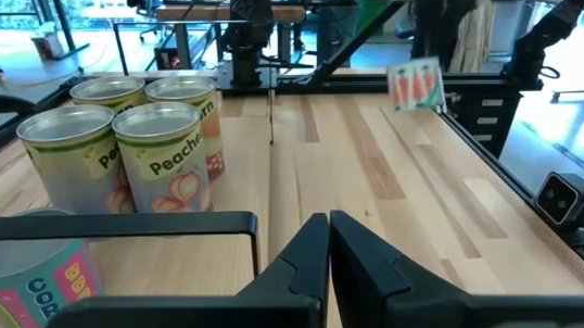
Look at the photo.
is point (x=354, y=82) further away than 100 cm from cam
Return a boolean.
false
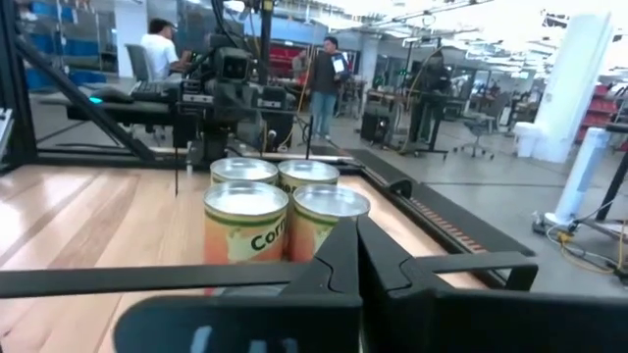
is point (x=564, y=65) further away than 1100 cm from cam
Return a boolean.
false
